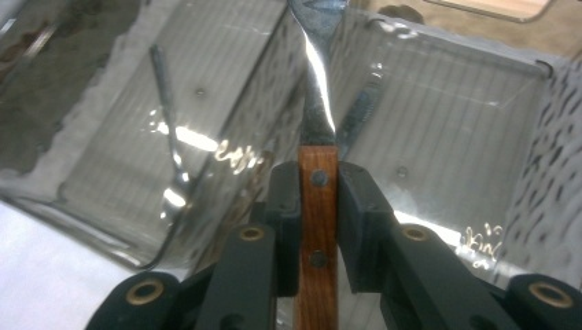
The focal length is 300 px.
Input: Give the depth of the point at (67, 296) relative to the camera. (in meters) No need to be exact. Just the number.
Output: 0.22
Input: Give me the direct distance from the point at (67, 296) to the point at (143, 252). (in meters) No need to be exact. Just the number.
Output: 0.06
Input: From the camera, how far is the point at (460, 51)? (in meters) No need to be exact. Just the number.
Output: 0.25
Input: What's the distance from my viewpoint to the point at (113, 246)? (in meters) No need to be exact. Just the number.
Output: 0.23
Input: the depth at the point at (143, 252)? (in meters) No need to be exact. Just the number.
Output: 0.22
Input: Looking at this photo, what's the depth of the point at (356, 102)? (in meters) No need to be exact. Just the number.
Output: 0.24
